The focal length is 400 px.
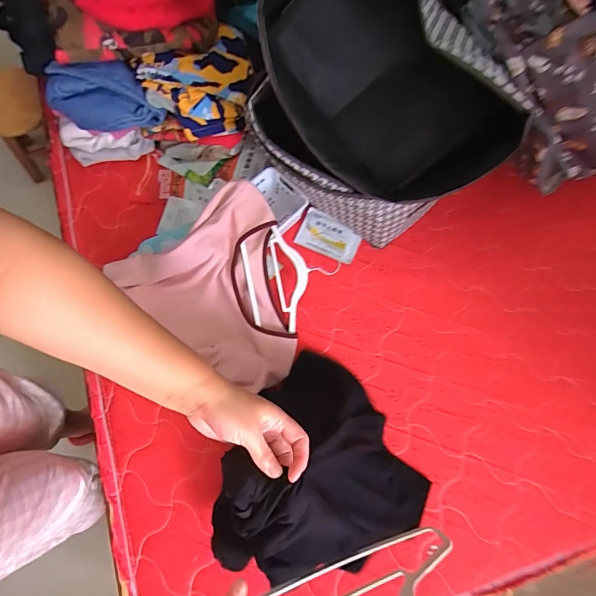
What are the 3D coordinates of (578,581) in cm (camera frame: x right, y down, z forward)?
(82.6, 83.5, 119.0)

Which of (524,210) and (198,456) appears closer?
(198,456)

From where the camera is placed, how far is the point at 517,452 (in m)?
0.762

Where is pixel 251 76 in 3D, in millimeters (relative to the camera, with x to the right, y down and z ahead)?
(-104, -497, 908)

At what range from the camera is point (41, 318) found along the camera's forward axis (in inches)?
13.68

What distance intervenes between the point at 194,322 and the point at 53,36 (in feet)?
2.076

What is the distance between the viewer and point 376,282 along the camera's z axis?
2.878 feet

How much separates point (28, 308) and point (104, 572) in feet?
3.469

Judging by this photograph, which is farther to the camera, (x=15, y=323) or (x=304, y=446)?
(x=304, y=446)

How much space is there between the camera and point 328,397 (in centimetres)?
76.0

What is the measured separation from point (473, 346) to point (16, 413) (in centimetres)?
86.1

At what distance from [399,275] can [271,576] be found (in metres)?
0.610

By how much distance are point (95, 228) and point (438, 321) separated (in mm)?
797

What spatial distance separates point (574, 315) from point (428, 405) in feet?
1.189

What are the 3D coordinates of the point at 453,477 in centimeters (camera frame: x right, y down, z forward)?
(29.3, 33.9, 76.0)

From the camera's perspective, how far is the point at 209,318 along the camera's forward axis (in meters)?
0.839

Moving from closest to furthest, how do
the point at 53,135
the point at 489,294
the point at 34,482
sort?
the point at 34,482, the point at 489,294, the point at 53,135

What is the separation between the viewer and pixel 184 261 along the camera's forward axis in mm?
793

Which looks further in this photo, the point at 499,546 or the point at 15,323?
the point at 499,546

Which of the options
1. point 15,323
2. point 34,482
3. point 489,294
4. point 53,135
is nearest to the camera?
point 15,323

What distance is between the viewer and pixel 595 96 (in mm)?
668

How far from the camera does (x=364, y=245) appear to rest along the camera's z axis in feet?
2.975

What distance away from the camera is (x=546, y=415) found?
0.782 m
